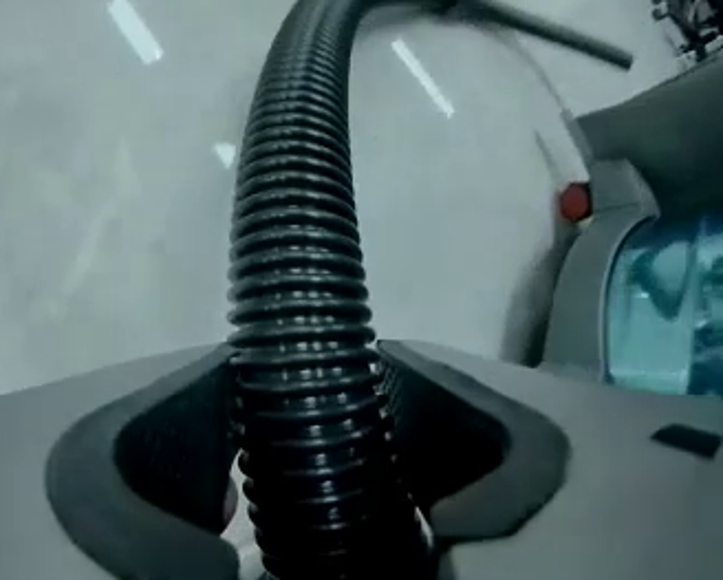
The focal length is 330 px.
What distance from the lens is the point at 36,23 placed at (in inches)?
5.31

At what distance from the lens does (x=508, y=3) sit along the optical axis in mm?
401

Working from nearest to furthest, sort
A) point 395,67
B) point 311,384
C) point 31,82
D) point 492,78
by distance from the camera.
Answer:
1. point 311,384
2. point 31,82
3. point 395,67
4. point 492,78

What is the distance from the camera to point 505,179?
0.379m

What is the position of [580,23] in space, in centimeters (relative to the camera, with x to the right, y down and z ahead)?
(52.3, -53.9, 52.9)

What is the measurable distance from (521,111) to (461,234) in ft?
0.721

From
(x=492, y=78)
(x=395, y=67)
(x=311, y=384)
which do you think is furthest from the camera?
(x=492, y=78)

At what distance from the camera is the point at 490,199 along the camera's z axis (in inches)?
14.44

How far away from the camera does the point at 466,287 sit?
352 mm

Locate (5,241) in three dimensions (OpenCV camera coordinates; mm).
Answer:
(-252, -14, 162)

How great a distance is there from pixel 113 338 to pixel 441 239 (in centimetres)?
29.8

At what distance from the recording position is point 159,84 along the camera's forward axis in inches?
7.79

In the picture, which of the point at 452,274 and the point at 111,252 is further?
the point at 452,274

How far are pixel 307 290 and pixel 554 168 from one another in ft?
1.531

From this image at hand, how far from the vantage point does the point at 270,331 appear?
9.8 centimetres

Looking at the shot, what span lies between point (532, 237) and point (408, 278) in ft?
0.634

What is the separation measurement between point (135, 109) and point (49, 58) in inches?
3.65

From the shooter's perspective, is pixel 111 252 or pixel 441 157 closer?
pixel 111 252

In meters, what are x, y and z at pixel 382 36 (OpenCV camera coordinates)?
(0.032, -0.267, 0.290)

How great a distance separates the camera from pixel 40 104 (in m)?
0.156

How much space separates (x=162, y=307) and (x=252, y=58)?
0.731ft

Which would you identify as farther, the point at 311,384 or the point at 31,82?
the point at 31,82

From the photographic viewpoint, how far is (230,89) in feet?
0.739
